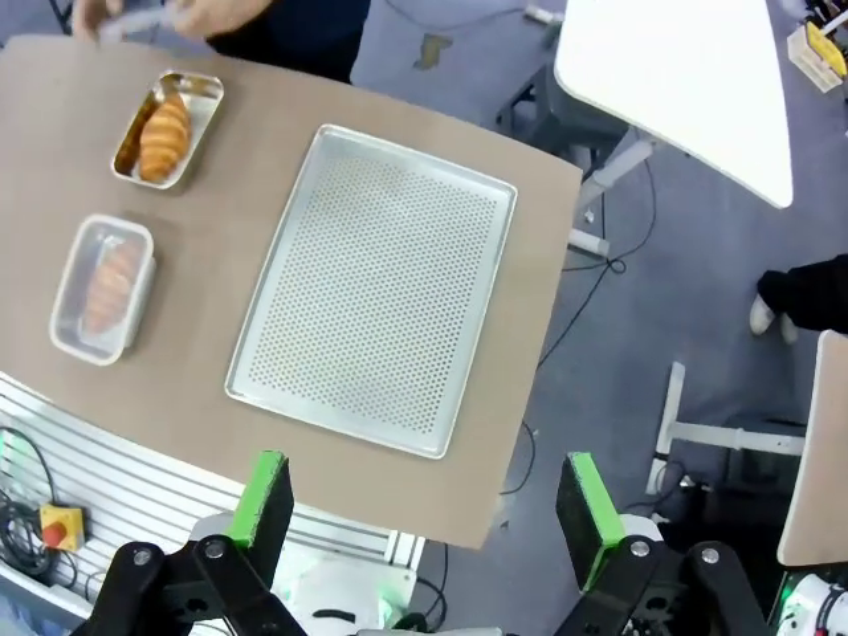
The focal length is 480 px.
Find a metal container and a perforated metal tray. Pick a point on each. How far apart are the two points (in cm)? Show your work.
Metal container: pixel (202, 92), depth ≈ 61.7 cm
Perforated metal tray: pixel (358, 338), depth ≈ 63.5 cm
Gap across the image ≈ 45.2 cm
Depth gap = 63.5 − 61.7 = 1.8 cm
Straight-line distance = √(gap across the image² + depth gap²) = √(45.2² + 1.8²) = 45.2 cm
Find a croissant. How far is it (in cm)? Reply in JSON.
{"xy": [166, 133], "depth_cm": 58.0}
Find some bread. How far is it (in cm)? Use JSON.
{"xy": [110, 288], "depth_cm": 58.6}
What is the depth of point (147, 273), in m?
0.56
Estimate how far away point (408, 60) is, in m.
1.65
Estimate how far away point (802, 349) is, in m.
1.80
